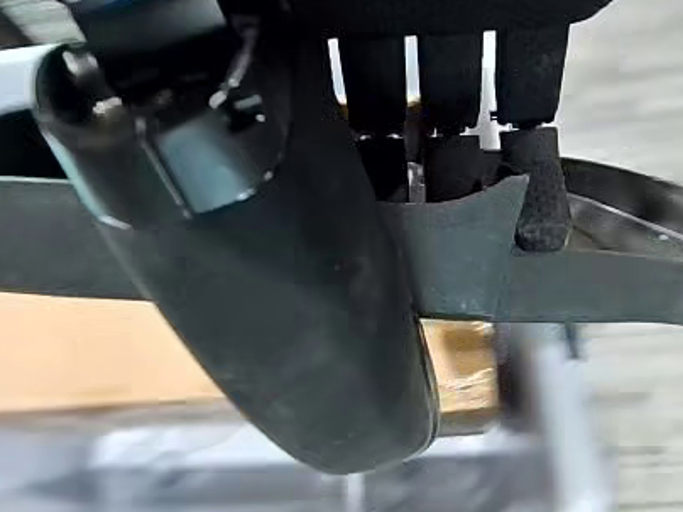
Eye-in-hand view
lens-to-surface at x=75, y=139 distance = 6.3cm
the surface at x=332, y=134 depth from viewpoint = 7.7cm
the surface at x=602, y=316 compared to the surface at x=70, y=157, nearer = the surface at x=70, y=157
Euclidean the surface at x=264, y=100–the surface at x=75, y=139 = 2.2cm
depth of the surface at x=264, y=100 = 6.5cm
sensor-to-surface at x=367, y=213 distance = 8.5cm
